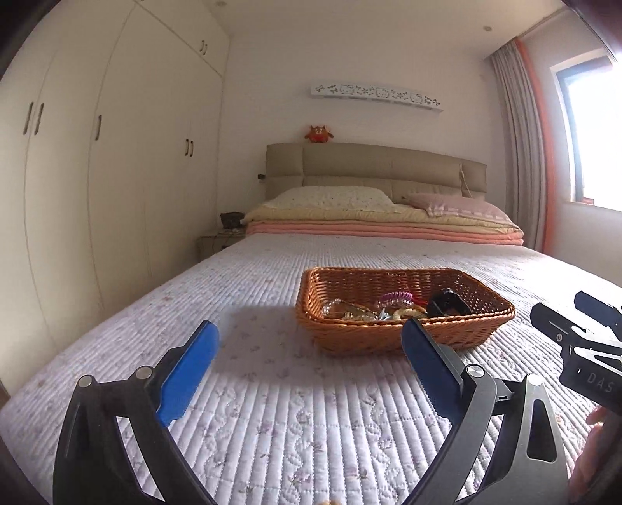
How much farther off is the point at (x=358, y=352) than the bed located at (x=272, y=389) in m?
0.046

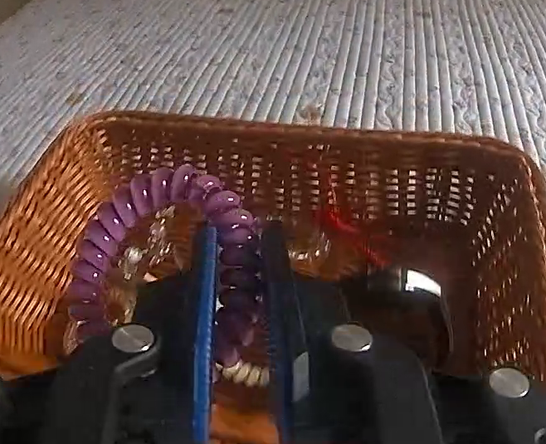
How much farther off is the white quilted bedspread located at (x=490, y=9) than the brown wicker basket located at (x=532, y=208) in m?
0.282

